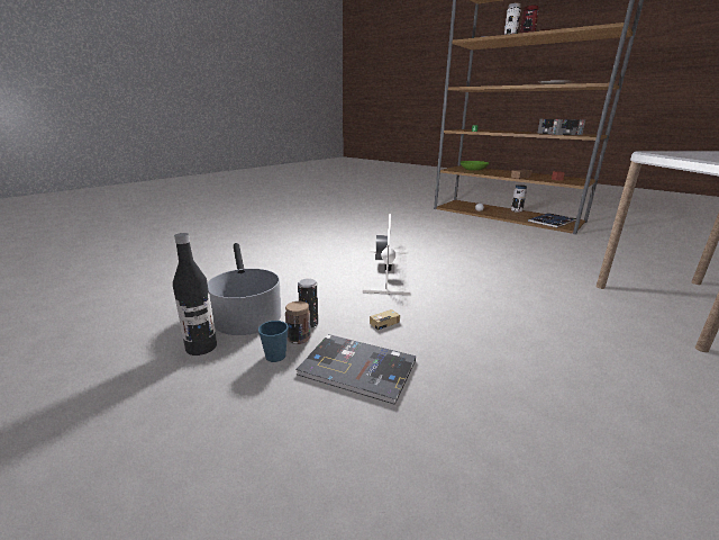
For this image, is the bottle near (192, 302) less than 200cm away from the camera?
yep
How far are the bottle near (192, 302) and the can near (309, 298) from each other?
29.0cm
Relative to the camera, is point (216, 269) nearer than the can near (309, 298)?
nope
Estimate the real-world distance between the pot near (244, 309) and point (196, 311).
13.1cm
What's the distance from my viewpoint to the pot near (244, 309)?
99.2cm
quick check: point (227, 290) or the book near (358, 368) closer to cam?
the book near (358, 368)
